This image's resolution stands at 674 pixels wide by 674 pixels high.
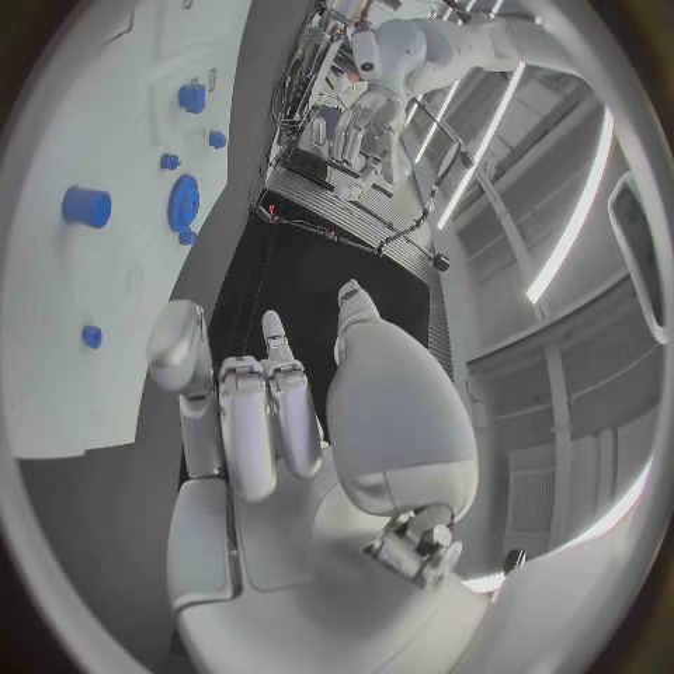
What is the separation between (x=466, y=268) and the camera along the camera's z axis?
2363 mm

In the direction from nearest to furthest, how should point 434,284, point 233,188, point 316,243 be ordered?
point 233,188
point 316,243
point 434,284

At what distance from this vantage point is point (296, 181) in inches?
44.28

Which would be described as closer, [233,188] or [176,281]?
[176,281]

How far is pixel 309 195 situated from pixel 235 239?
0.808 metres

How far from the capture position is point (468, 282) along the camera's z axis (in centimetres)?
223.9

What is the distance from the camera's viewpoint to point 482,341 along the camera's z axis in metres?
2.004

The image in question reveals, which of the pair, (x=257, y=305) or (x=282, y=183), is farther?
(x=282, y=183)

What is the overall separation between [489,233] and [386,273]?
94.45 inches

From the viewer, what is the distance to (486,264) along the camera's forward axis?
224.8 cm

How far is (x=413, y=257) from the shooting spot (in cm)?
158.3

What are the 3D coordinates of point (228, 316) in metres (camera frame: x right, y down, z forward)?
(-0.445, -0.072, 0.752)

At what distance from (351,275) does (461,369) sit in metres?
1.449

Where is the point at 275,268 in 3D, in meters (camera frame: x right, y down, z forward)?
(-0.266, -0.269, 0.881)

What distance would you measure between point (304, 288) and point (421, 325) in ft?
2.931

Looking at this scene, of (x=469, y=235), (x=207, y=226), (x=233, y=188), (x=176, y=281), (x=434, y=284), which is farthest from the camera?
(x=469, y=235)

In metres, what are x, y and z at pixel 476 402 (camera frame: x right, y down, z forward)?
(1.579, 0.561, 1.629)

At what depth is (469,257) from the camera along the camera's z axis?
2434 mm

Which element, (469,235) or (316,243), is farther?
(469,235)

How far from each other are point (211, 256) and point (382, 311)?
965 millimetres

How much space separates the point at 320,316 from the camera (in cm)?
93.9

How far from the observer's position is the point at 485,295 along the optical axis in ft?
7.327

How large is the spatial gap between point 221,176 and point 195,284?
17.3cm
